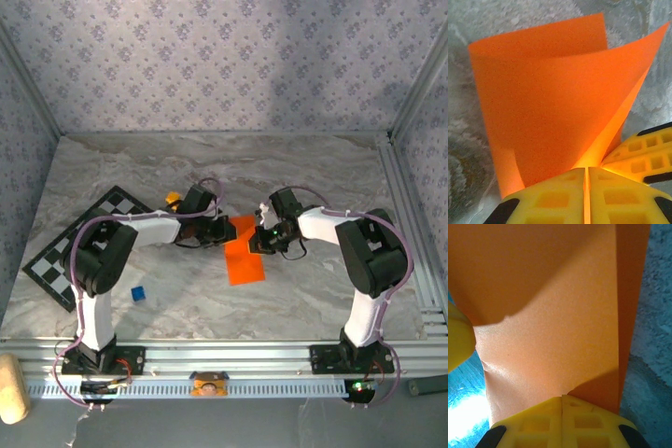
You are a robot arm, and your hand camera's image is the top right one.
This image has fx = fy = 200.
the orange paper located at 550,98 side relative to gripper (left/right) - left
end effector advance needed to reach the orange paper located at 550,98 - 1 in
